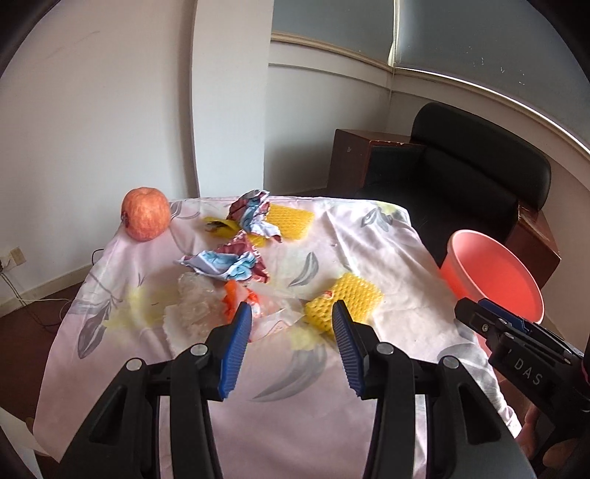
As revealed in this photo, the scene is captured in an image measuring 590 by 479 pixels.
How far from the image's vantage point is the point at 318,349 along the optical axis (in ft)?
0.65

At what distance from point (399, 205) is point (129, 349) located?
2.707ft

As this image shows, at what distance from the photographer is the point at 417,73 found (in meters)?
0.91

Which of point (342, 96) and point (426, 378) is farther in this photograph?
point (342, 96)

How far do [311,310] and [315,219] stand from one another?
7.24 inches

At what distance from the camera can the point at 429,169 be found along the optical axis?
920mm

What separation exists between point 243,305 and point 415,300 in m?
0.23

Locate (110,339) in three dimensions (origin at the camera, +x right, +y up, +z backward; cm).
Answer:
(-19.2, -9.4, -16.8)

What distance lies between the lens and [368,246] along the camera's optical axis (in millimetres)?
318

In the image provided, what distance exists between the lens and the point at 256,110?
0.72m

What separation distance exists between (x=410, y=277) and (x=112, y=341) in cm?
36.9

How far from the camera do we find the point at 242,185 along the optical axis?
0.89m

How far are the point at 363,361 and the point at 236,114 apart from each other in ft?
2.76

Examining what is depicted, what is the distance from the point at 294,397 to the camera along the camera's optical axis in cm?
16.0

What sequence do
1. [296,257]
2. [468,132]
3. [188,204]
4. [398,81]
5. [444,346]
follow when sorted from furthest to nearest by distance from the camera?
[398,81] → [468,132] → [188,204] → [296,257] → [444,346]

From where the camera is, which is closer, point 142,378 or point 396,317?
point 142,378

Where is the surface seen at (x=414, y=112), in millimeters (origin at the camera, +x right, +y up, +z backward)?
(794, 900, -1131)

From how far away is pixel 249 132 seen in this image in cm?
76.0

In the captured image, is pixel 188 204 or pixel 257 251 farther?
pixel 188 204

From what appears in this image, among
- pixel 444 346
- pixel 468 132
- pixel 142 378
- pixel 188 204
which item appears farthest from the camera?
pixel 468 132

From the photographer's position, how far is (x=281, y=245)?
1.024 feet

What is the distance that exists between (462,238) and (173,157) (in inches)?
37.74

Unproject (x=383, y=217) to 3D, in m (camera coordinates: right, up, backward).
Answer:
(0.163, 0.060, -0.386)
